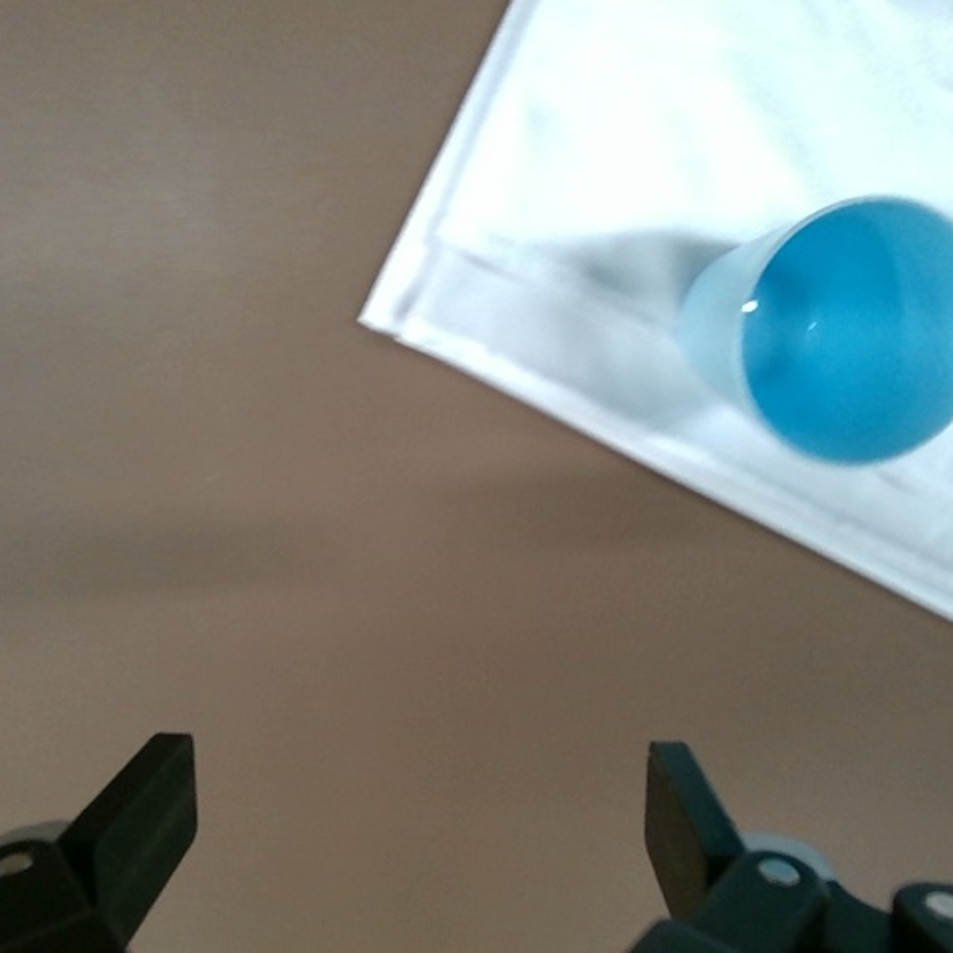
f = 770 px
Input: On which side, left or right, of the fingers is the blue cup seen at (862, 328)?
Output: right
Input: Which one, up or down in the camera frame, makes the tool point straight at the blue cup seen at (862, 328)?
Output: up
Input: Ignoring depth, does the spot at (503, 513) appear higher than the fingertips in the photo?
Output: yes
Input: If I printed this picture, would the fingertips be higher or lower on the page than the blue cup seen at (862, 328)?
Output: lower
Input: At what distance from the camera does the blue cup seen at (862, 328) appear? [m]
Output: 0.270
